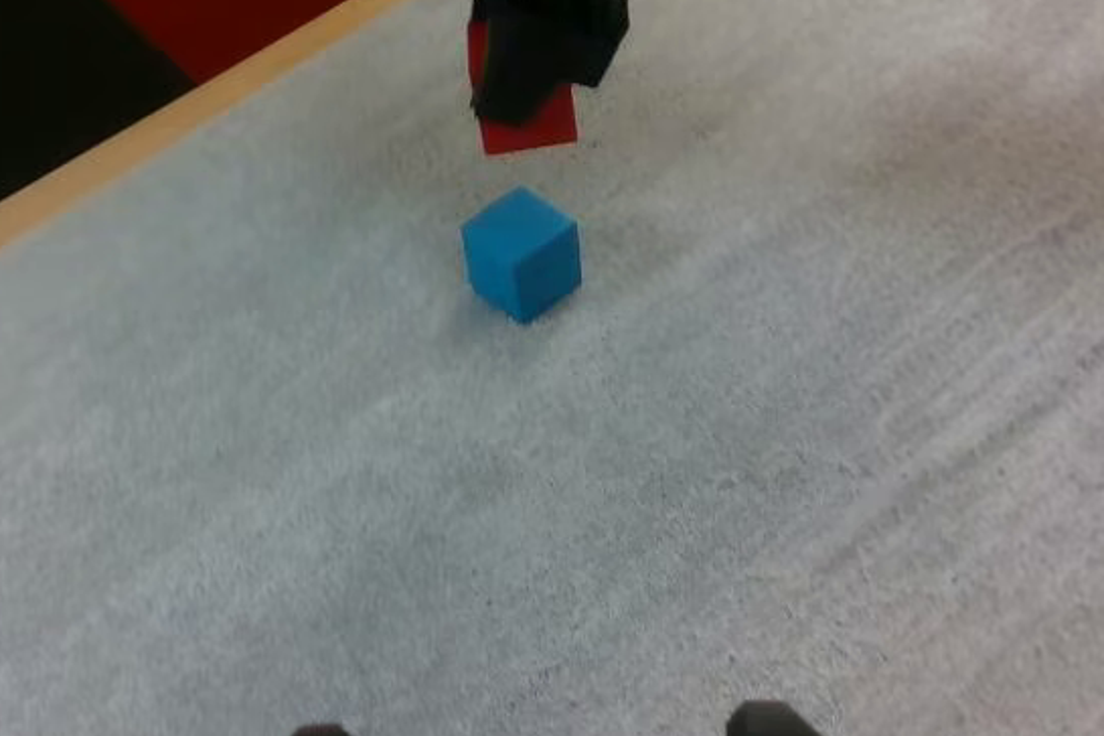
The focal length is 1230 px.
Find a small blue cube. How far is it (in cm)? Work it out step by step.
Location: (521, 256)
Edge pixels: (474, 291), (570, 219)
Span in the image = √((570 − 474)² + (291 − 219)²) = 120 px
Physical span ≈ 5.8 cm
Distance from the camera = focal length × physical span ÷ span in the image = 1230 × 5.8 ÷ 120 = 59.5 cm
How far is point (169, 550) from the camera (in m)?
0.522
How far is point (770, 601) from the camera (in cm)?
46.8
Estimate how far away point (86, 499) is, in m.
0.545
